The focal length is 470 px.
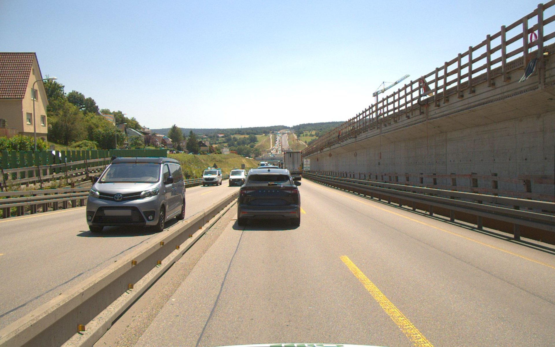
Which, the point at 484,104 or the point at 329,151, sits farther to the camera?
the point at 329,151

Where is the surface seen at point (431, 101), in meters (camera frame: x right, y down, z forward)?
(7.49, -3.33, 23.45)

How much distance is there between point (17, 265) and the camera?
789cm

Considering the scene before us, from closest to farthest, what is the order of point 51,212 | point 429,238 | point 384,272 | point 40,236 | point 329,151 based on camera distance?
point 384,272 < point 429,238 < point 40,236 < point 51,212 < point 329,151

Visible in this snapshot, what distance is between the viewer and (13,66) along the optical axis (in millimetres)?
51912

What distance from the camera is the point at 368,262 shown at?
801 cm

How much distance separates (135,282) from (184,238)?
3.55m

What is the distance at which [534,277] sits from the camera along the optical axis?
697cm

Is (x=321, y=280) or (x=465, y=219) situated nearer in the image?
(x=321, y=280)

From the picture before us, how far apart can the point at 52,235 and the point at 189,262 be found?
556 centimetres

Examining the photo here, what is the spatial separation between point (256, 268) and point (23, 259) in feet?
14.3

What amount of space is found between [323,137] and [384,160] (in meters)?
35.0

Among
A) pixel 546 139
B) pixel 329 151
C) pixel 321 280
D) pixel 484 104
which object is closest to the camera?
pixel 321 280

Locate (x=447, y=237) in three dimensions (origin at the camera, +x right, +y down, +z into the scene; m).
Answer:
(3.94, 1.52, 11.14)

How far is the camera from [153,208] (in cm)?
1275

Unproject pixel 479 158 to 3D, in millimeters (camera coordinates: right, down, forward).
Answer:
(8759, -538, 20641)

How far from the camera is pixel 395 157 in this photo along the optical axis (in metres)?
34.4

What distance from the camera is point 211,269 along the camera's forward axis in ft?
24.1

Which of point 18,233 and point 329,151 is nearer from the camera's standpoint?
point 18,233

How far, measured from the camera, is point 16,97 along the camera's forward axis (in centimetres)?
4956

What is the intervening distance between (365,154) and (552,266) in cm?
3709

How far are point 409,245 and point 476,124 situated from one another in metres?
12.7

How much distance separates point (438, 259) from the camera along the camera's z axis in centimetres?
822
